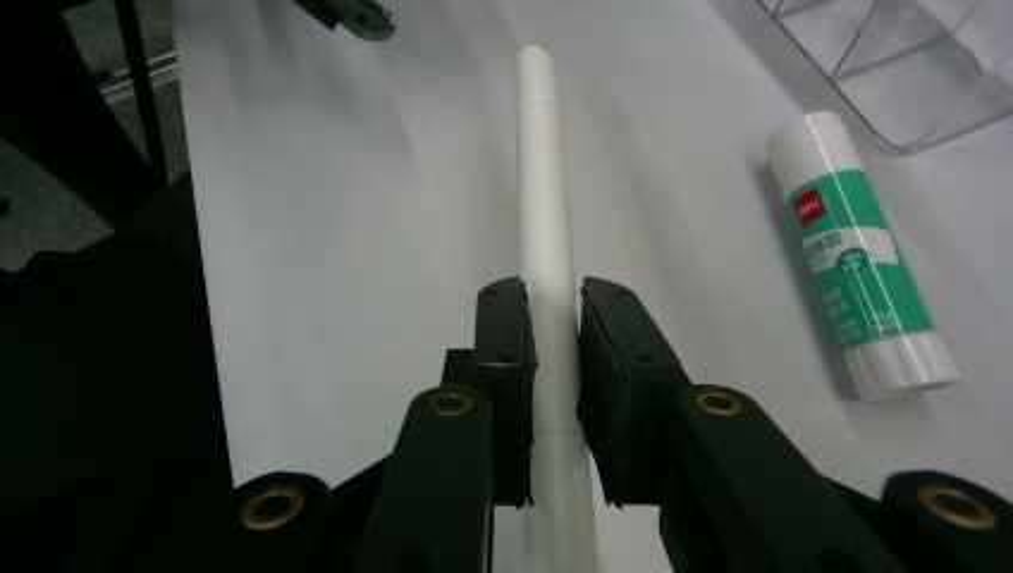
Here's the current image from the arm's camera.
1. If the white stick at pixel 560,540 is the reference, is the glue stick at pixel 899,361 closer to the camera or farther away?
Farther.
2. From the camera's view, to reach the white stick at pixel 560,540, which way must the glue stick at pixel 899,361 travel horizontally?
Left.
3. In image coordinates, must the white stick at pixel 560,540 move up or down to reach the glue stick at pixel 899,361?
Up.
